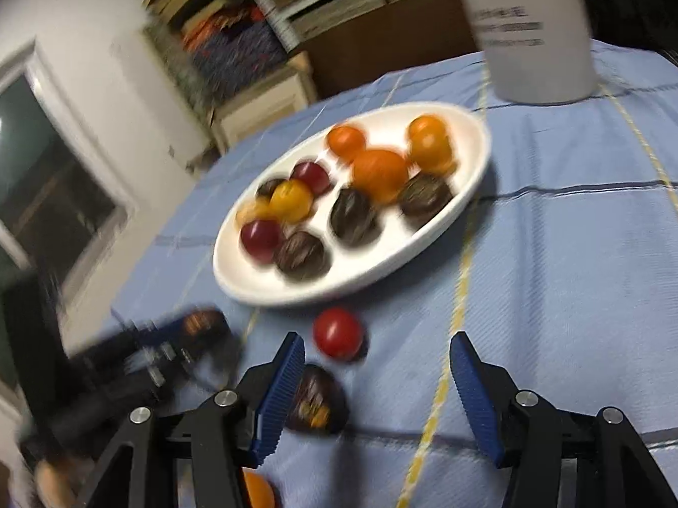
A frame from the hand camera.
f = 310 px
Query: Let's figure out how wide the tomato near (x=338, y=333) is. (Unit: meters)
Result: Approx. 0.029 m.
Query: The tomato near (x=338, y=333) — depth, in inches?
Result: Approx. 6.2 in.
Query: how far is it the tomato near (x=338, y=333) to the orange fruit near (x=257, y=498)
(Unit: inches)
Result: Approx. 4.0 in.
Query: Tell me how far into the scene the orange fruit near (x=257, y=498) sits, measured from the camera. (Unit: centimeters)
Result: Approx. 11.1 cm.
